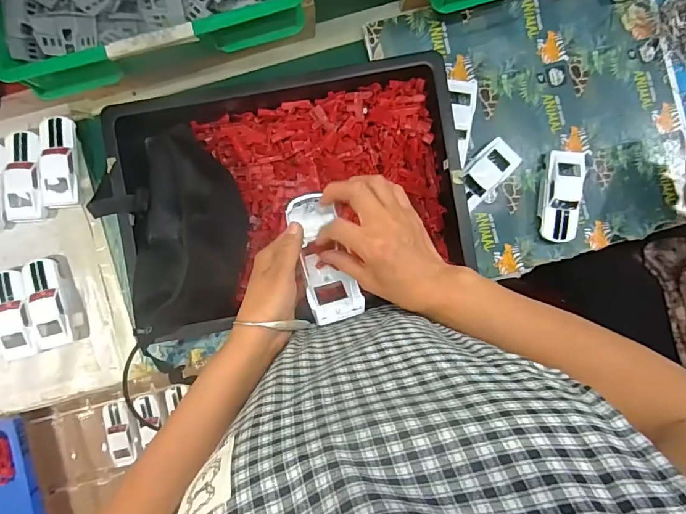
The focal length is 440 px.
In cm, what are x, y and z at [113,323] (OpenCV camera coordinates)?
(-35.7, 10.3, 66.4)

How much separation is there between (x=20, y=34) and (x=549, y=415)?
0.642m

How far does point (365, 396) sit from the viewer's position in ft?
0.863

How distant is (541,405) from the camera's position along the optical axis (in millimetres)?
228

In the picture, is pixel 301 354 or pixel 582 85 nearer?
pixel 301 354

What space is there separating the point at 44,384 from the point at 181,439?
0.463 metres

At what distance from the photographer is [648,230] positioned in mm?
682

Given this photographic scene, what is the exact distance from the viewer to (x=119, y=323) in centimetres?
66.8

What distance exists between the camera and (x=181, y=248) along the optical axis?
0.530 metres

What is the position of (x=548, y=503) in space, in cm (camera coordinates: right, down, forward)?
(8.3, 10.1, 18.5)

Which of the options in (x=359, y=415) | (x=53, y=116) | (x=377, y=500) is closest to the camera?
(x=377, y=500)

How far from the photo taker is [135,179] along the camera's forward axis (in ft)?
1.892

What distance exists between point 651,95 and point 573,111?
121 mm

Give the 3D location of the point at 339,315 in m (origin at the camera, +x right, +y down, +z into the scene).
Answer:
(-0.004, 0.060, 0.452)

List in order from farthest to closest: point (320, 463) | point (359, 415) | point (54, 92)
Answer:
point (54, 92) > point (359, 415) > point (320, 463)

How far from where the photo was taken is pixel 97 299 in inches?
25.68

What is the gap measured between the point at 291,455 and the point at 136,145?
1.694 feet

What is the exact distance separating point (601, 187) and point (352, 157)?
382 millimetres

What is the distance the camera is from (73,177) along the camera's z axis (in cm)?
62.6

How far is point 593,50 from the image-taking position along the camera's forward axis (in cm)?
67.9

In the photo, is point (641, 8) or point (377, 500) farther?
point (641, 8)

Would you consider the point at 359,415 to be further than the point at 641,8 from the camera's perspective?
No

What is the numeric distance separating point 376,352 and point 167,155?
0.412 metres
